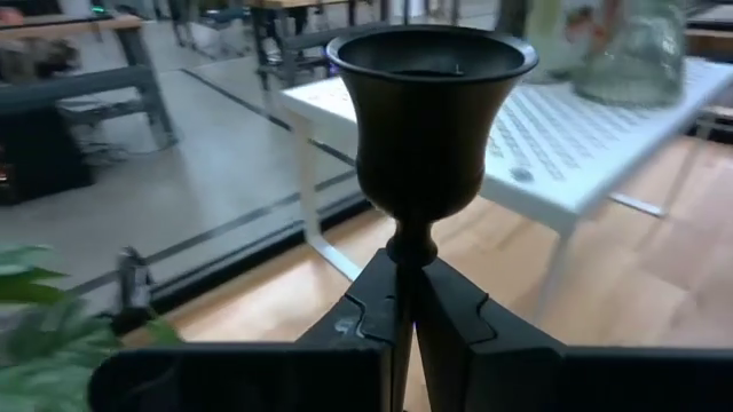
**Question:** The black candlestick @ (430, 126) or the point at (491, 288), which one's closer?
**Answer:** The black candlestick @ (430, 126) sits closer.

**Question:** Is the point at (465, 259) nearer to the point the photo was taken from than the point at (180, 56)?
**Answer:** yep

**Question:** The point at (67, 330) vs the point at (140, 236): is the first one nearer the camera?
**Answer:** yep

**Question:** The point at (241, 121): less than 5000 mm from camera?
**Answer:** yep

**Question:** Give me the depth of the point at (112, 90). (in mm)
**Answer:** Estimated at 2481 mm.

